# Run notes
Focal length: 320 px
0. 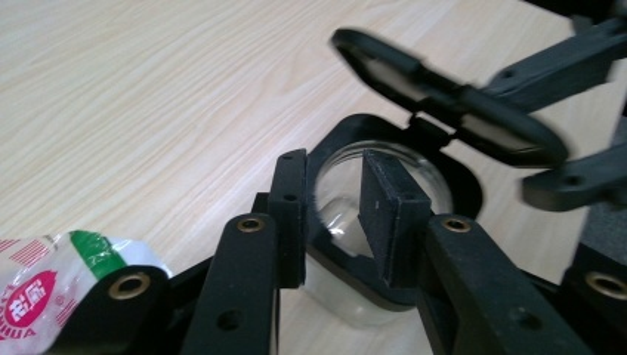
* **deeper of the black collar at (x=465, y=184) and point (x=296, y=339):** Point (x=296, y=339).
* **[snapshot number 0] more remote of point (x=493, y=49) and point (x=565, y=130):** Point (x=493, y=49).
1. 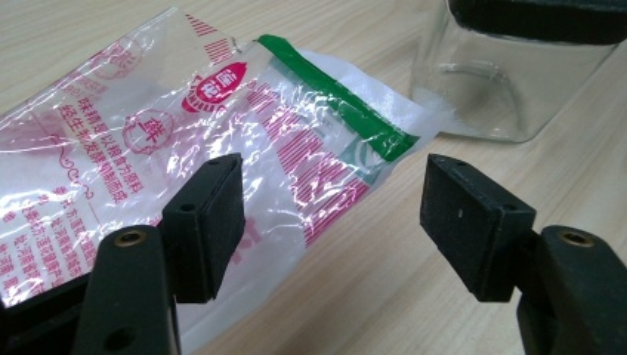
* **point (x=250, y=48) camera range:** 13.5 cm.
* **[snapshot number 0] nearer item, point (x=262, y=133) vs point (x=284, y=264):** Point (x=284, y=264).
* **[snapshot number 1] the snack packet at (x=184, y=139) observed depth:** 11.9 cm.
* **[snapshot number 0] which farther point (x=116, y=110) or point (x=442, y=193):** Point (x=116, y=110).
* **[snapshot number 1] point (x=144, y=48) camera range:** 12.4 cm.
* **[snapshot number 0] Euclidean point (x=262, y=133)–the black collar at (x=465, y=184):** 15.7 cm.
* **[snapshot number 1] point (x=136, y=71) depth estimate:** 12.4 cm.
